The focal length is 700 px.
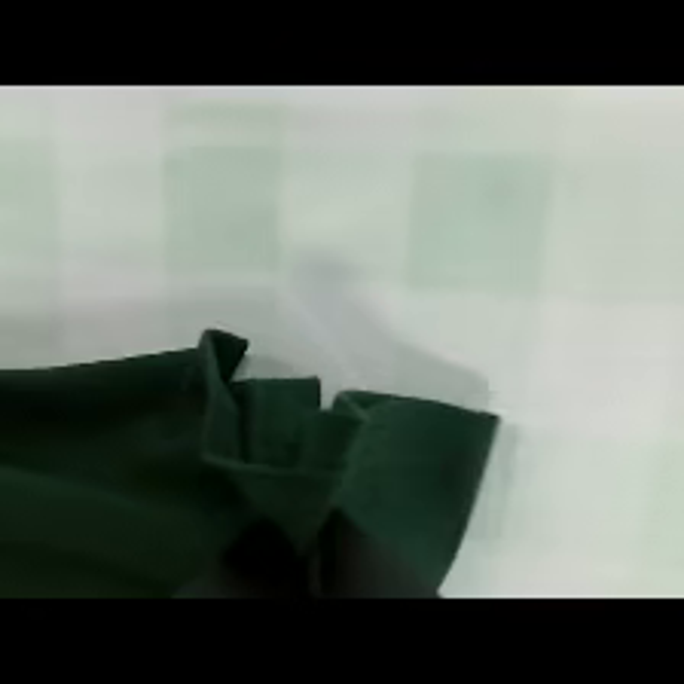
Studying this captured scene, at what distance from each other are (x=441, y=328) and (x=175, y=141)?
10.5cm

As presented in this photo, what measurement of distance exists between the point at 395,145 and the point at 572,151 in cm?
5.0

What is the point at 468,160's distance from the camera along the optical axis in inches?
8.05

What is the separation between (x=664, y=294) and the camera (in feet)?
0.653

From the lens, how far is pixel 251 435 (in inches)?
9.11

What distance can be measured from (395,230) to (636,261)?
0.227ft

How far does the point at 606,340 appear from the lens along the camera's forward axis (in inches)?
8.13

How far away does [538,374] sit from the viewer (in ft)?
0.703

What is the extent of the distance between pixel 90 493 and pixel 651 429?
0.183 m

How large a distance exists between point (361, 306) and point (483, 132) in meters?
0.062

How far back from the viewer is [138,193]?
0.236 meters

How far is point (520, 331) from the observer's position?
213 millimetres

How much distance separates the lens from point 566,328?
0.685 ft

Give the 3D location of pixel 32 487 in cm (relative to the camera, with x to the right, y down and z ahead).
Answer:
(-9.2, 3.7, 24.5)

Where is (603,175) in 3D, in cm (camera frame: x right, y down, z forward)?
(8.6, -5.7, 19.6)

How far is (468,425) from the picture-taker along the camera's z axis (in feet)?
0.726

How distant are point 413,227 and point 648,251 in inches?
2.61

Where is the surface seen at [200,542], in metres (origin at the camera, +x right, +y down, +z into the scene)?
(-0.033, 0.055, 0.239)
